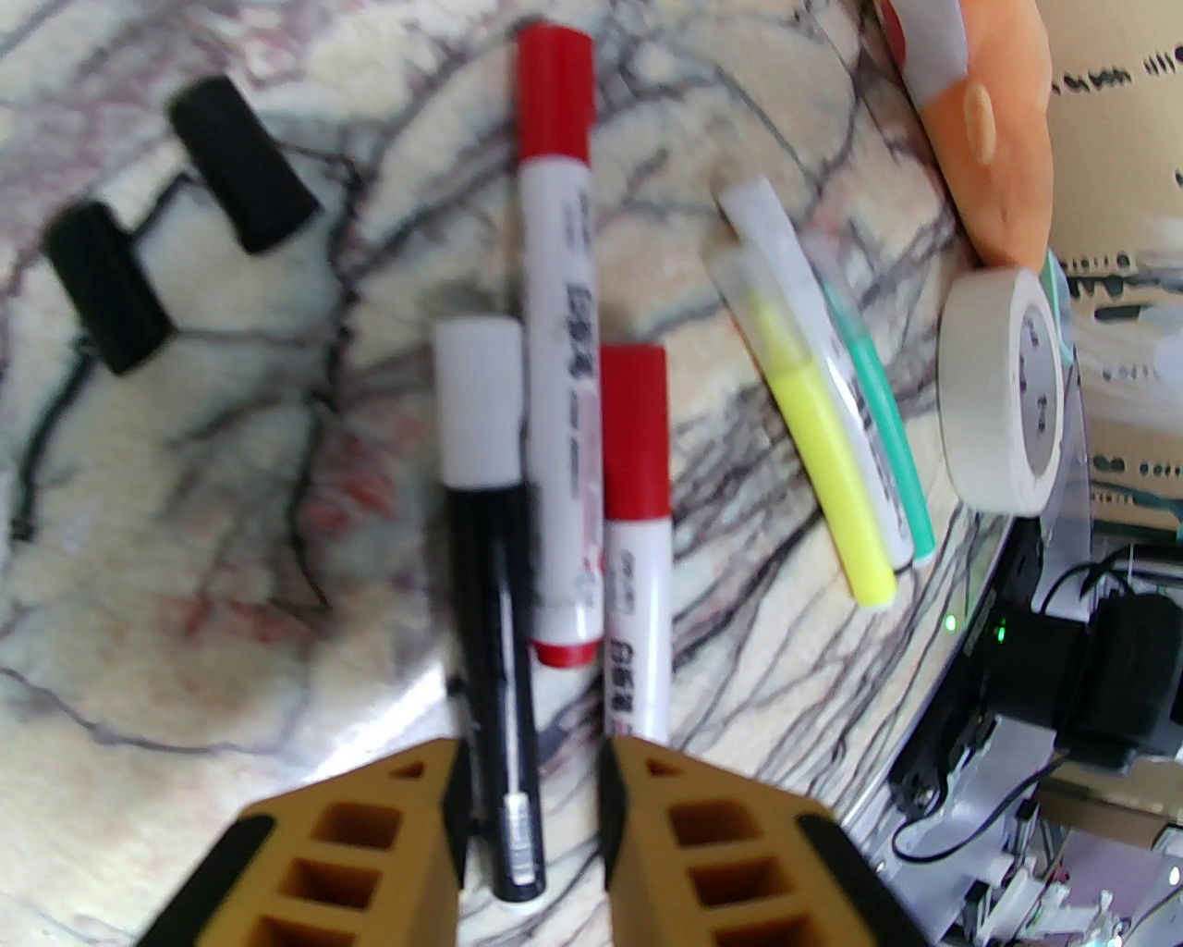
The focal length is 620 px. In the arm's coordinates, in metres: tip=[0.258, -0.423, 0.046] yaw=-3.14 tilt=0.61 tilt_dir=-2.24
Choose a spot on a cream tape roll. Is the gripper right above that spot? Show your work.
Cream tape roll: pixel (998, 387)
Where the gripper would land: (436, 668)
Offset right in the picture ≈ 0.212 m
Offset up in the picture ≈ 0.073 m
Picture right, in the arm's axes = (cos(yaw), sin(yaw)) = (cos(-3.14), sin(-3.14)) = (-1.000, -0.002)
Picture up, in the arm's axes = (-sin(yaw), cos(yaw)) = (0.002, -1.000)
Move = offset right * picture right + offset up * picture up = 0.212 * (-1.000, -0.002) + 0.073 * (0.002, -1.000) = (-0.212, -0.073) m
Target = tip + move = (0.258, -0.423) + (-0.212, -0.073) = (0.046, -0.496) m
Length of the move = sqrt((-0.212)^2 + (-0.073)^2) = 0.224 m
Lined up (within 0.02 m)? 0.224 >= 0.02, so no
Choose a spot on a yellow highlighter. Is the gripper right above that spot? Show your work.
Yellow highlighter: pixel (833, 445)
Where the gripper would land: (436, 668)
Offset right in the picture ≈ 0.112 m
Offset up in the picture ≈ 0.048 m
Picture right, in the arm's axes = (cos(yaw), sin(yaw)) = (cos(-3.14), sin(-3.14)) = (-1.000, -0.002)
Picture up, in the arm's axes = (-sin(yaw), cos(yaw)) = (0.002, -1.000)
Move = offset right * picture right + offset up * picture up = 0.112 * (-1.000, -0.002) + 0.048 * (0.002, -1.000) = (-0.112, -0.048) m
Target = tip + move = (0.258, -0.423) + (-0.112, -0.048) = (0.146, -0.471) m
Length of the move = sqrt((-0.112)^2 + (-0.048)^2) = 0.122 m
Lined up (within 0.02 m)? 0.122 >= 0.02, so no
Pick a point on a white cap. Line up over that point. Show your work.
White cap: pixel (478, 415)
Where the gripper would land: (436, 668)
Offset right in the picture ≈ 0.004 m
Offset up in the picture ≈ 0.052 m
Picture right, in the arm's axes = (cos(yaw), sin(yaw)) = (cos(-3.14), sin(-3.14)) = (-1.000, -0.002)
Picture up, in the arm's axes = (-sin(yaw), cos(yaw)) = (0.002, -1.000)
Move = offset right * picture right + offset up * picture up = 0.004 * (-1.000, -0.002) + 0.052 * (0.002, -1.000) = (-0.004, -0.052) m
Target = tip + move = (0.258, -0.423) + (-0.004, -0.052) = (0.254, -0.475) m
Length of the move = sqrt((-0.004)^2 + (-0.052)^2) = 0.052 m
Lined up before the move (within 0.02 m)? 0.052 >= 0.02, so no
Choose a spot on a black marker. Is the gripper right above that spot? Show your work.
Black marker: pixel (490, 572)
Where the gripper would land: (436, 668)
Offset right in the picture ≈ 0.007 m
Offset up in the picture ≈ 0.023 m
Picture right, in the arm's axes = (cos(yaw), sin(yaw)) = (cos(-3.14), sin(-3.14)) = (-1.000, -0.002)
Picture up, in the arm's axes = (-sin(yaw), cos(yaw)) = (0.002, -1.000)
Move = offset right * picture right + offset up * picture up = 0.007 * (-1.000, -0.002) + 0.023 * (0.002, -1.000) = (-0.007, -0.023) m
Target = tip + move = (0.258, -0.423) + (-0.007, -0.023) = (0.251, -0.446) m
Length of the move = sqrt((-0.007)^2 + (-0.023)^2) = 0.024 m
Lined up (within 0.02 m)? 0.024 >= 0.02, so no
